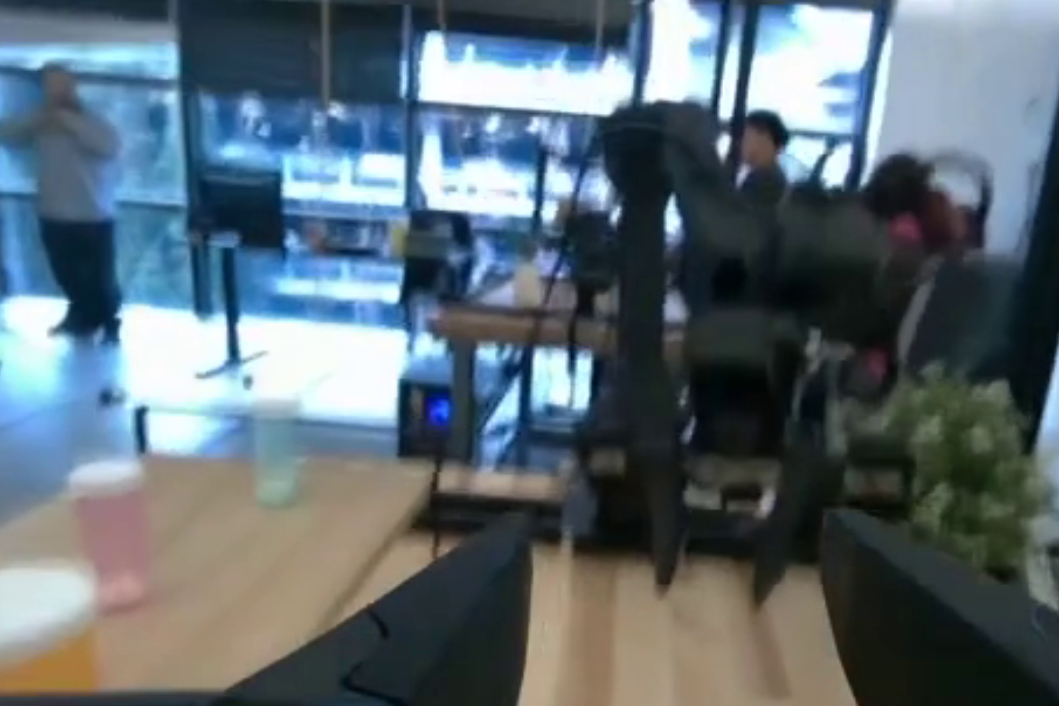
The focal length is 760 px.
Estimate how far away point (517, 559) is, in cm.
9.1
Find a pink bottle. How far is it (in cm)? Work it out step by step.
Location: (108, 485)
Opposite edges: (104, 462), (117, 609)
Apparent size = √((117 − 104)² + (609 − 462)²) = 148 px
Physical size ≈ 6.5 cm
Distance from the camera = focal length × physical size / apparent size = 760 × 6.5 / 148 = 33.4 cm
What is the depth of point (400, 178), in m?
4.00
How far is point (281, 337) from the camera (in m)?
4.09
